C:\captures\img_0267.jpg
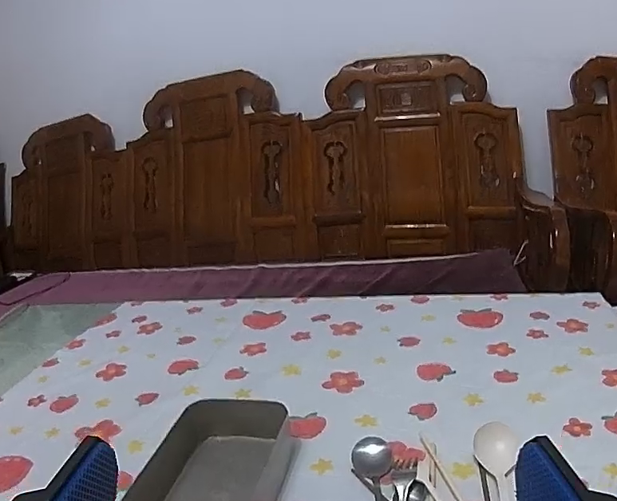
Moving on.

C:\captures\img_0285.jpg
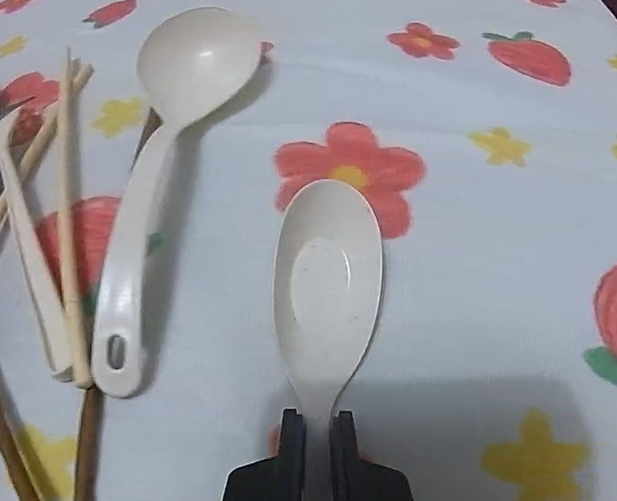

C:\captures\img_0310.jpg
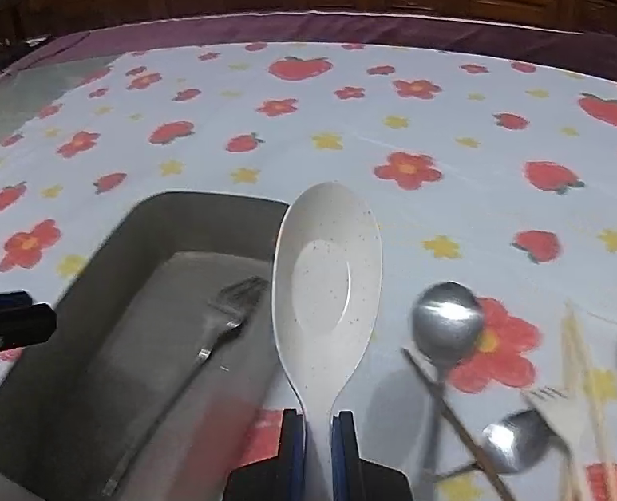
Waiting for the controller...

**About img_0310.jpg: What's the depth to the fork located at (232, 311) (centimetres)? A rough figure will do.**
28 centimetres.

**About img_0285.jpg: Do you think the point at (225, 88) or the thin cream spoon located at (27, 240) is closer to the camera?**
The thin cream spoon located at (27, 240).

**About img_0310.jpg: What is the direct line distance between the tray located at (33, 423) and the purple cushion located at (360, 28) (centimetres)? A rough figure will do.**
106 centimetres.

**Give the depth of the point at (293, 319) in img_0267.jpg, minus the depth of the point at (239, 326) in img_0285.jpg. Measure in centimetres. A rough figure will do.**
73 centimetres.

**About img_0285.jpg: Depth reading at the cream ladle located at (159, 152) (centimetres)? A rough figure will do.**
16 centimetres.

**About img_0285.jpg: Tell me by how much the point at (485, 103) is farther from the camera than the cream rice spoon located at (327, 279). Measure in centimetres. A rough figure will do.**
6 centimetres.

